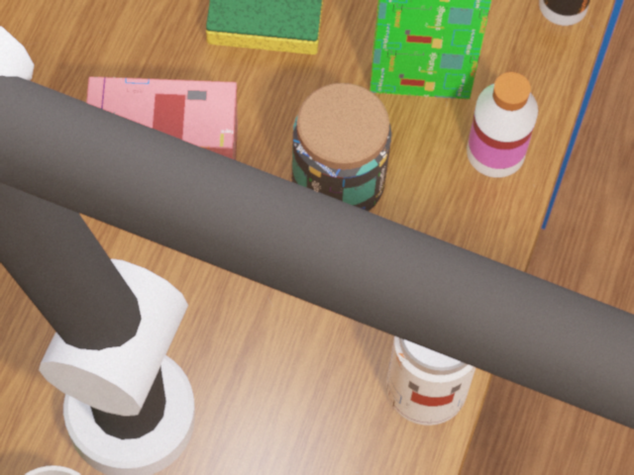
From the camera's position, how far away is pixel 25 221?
103.1 centimetres

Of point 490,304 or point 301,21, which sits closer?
point 490,304

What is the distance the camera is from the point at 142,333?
3.875 ft

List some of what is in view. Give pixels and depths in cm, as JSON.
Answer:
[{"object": "jar", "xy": [342, 144], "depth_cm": 136.5}]

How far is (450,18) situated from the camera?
1.39 m

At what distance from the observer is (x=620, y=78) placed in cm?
259.7

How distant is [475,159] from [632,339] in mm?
556

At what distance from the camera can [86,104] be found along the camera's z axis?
0.96 m

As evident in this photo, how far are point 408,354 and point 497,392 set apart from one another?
3.677 feet

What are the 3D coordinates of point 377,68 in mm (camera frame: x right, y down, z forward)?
(53, -148, 1472)

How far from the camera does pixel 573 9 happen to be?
60.00 inches

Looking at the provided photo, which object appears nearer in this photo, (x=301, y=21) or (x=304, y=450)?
(x=304, y=450)

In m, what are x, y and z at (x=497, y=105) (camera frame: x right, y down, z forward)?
(0.150, -0.110, 1.395)

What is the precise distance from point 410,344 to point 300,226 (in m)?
0.36

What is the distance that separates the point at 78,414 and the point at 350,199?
28.7cm

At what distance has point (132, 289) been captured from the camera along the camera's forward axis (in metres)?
1.19

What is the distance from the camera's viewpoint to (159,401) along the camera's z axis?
4.262ft

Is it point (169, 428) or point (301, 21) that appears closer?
point (169, 428)
